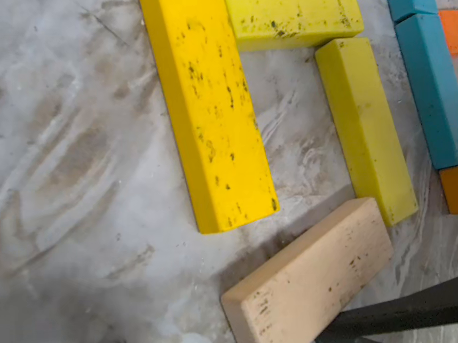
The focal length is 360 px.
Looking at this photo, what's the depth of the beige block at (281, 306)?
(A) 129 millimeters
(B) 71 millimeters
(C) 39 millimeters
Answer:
A
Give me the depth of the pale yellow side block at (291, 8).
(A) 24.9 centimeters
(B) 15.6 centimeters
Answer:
B
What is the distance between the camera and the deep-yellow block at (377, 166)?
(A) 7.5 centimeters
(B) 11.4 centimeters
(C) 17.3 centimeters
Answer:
C
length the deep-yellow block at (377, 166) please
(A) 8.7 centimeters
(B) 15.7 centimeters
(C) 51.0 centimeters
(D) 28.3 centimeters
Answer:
A
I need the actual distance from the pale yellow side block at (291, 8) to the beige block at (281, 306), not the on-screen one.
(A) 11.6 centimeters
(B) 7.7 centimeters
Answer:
A
